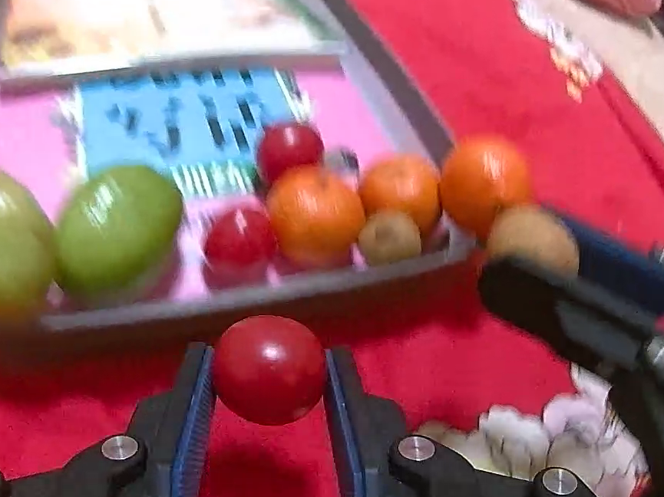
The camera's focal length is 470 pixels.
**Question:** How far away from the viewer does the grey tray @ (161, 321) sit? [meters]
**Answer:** approx. 0.143 m

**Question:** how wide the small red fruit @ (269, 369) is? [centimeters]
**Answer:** approx. 2.7 cm

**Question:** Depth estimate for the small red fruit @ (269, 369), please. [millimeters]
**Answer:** approx. 104 mm

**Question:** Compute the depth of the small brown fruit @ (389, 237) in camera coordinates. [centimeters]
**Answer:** approx. 17.3 cm

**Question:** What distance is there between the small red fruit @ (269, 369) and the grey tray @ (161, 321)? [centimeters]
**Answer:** approx. 5.2 cm

